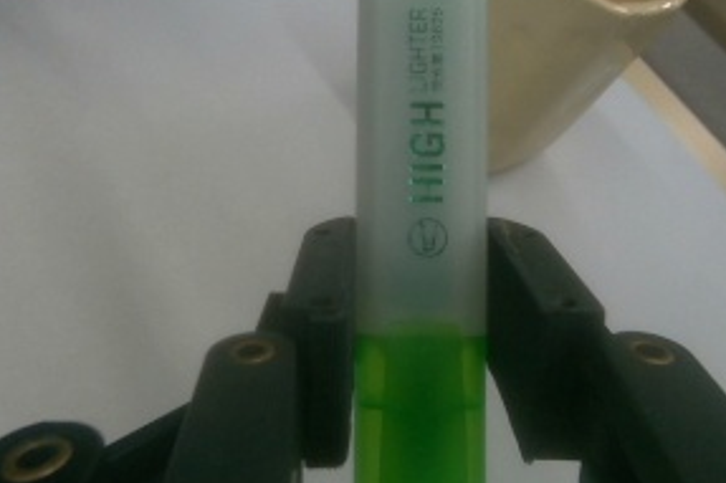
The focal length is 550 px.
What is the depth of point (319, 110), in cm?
27.7
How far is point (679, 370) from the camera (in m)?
0.06
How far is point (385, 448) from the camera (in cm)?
7.8
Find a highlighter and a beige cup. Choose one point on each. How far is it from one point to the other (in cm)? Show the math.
Highlighter: at (421, 46), depth ~ 8.3 cm
Beige cup: at (578, 16), depth ~ 21.0 cm
Difference in the image plane ~ 8.9 cm
Depth difference = 21.0 - 8.3 = 12.7 cm
Distance = sqrt(difference in the image plane**2 + depth difference**2) = sqrt(8.9**2 + 12.7**2) = 15.5 cm
